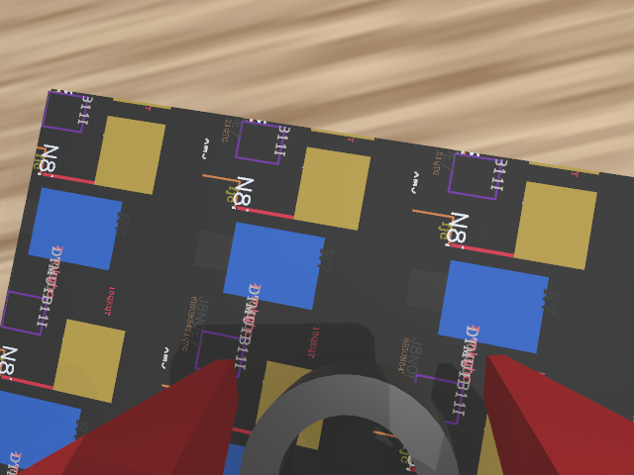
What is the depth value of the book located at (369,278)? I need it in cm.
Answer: Around 14.2 cm
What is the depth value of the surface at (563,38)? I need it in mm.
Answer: Around 147 mm
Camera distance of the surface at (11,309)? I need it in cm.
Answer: Around 15.9 cm
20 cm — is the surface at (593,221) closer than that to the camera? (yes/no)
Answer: Yes
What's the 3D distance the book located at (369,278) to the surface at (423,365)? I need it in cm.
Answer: Around 2.6 cm
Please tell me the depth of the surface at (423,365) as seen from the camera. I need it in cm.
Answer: Around 13.8 cm
